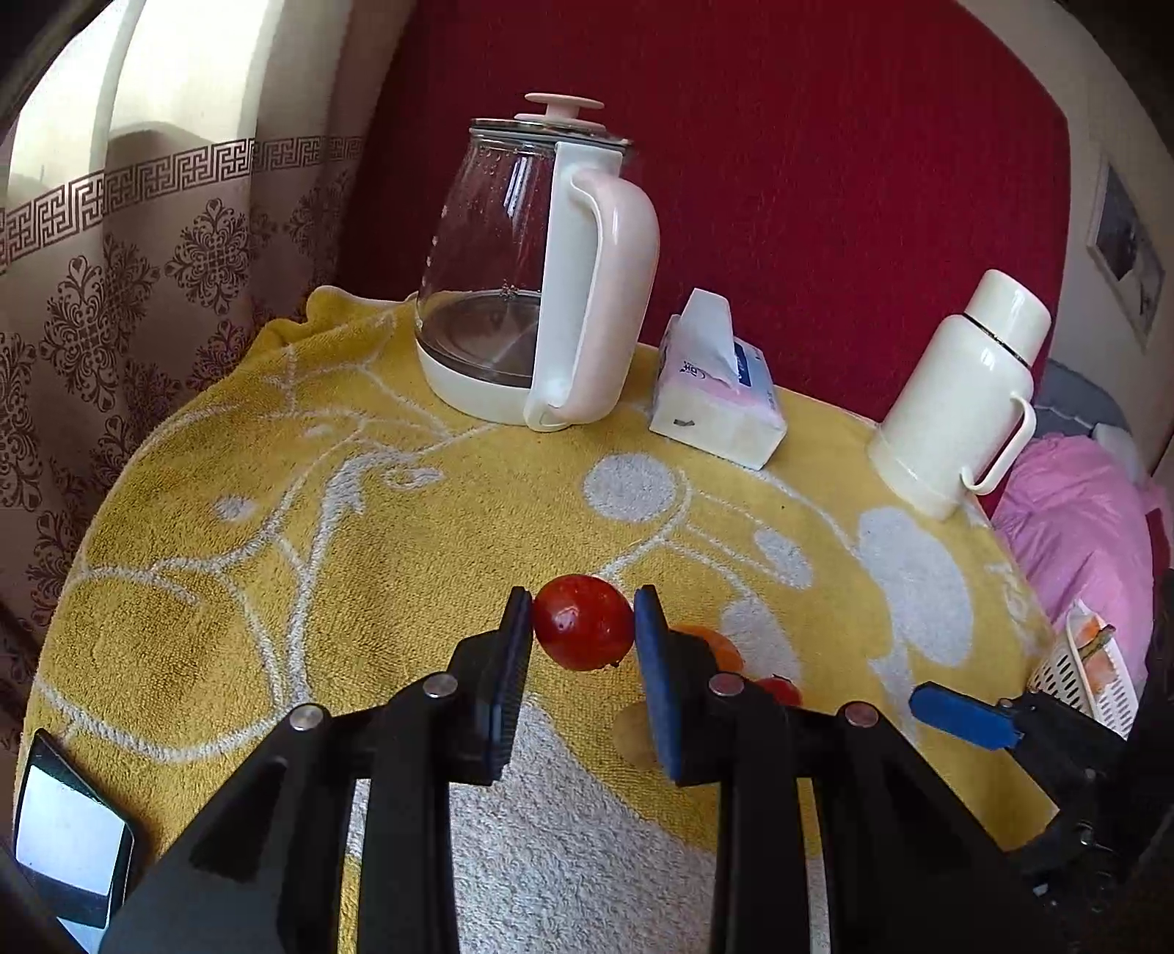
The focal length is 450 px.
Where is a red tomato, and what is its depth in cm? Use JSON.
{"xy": [585, 624], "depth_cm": 11.8}
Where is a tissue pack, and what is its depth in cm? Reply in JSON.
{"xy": [715, 402], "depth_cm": 28.7}
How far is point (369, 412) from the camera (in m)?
0.255
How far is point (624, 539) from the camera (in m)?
0.225
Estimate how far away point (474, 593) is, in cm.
18.1
